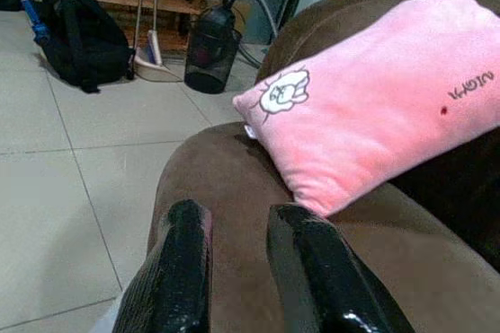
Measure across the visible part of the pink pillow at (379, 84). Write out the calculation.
Physical span ≈ 21.2 cm
Edges: (352, 36), (422, 161)
Span in the image = √((422 - 352)² + (161 - 36)²) = 143 px
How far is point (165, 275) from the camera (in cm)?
6.4
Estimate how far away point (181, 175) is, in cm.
54.9
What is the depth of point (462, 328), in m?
0.428
